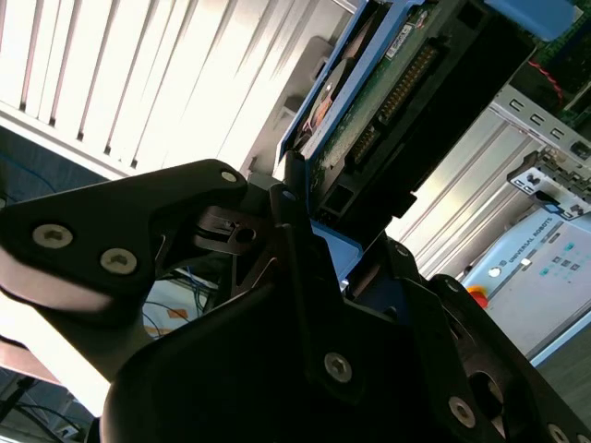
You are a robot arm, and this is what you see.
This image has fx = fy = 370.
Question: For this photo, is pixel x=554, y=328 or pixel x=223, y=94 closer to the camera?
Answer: pixel x=223, y=94

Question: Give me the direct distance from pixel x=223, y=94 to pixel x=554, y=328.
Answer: 63.0 cm

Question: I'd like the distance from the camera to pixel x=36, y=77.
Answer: 46.9 cm

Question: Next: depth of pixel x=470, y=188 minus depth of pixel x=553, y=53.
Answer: 10.8 cm

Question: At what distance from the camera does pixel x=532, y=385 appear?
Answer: 8.9 cm

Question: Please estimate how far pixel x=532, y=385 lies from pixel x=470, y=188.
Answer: 46.0 cm

